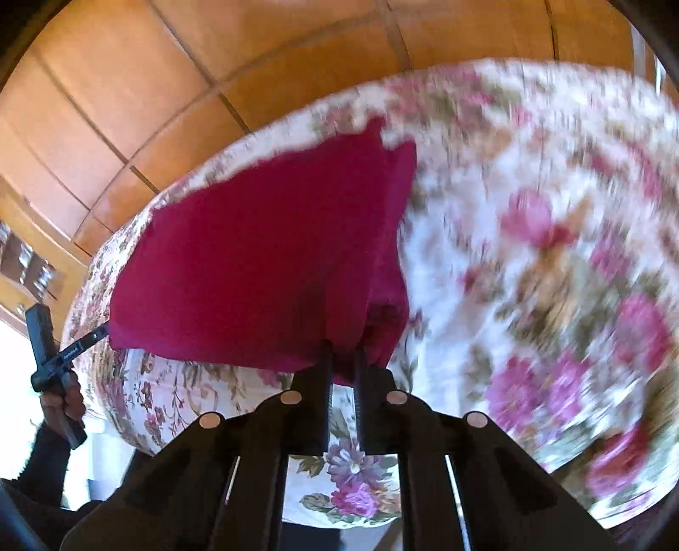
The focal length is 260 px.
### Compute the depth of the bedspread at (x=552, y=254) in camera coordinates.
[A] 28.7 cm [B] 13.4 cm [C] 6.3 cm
[B]

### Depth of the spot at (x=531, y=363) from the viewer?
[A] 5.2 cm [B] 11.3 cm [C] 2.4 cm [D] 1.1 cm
[B]

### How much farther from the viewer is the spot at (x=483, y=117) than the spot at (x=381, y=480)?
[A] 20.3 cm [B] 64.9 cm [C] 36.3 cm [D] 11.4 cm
[D]

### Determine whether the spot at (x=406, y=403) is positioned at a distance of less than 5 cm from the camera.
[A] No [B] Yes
[A]

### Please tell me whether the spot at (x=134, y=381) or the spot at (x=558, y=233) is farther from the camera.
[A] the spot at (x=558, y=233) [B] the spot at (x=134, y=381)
[B]

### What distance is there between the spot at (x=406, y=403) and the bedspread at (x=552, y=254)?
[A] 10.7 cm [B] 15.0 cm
[B]

